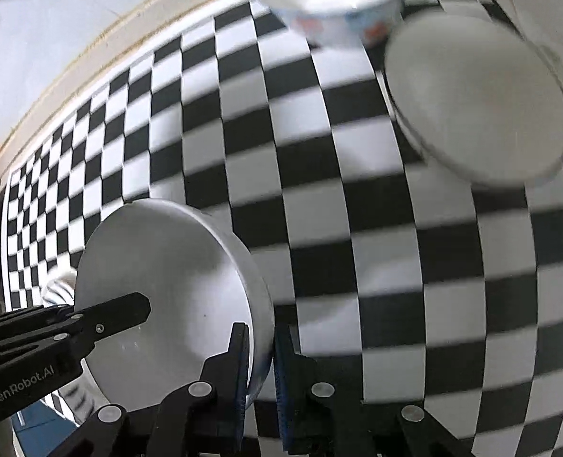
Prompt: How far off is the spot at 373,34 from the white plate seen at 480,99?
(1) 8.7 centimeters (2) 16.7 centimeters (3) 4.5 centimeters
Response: 1

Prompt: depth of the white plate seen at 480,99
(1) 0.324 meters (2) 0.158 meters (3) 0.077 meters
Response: 2

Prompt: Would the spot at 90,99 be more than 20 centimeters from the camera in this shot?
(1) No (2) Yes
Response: 2

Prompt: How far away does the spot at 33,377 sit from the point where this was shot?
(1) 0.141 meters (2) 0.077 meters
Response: 2

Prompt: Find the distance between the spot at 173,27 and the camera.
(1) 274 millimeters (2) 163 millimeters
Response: 1

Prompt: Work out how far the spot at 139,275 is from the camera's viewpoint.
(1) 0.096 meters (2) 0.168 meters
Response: 2

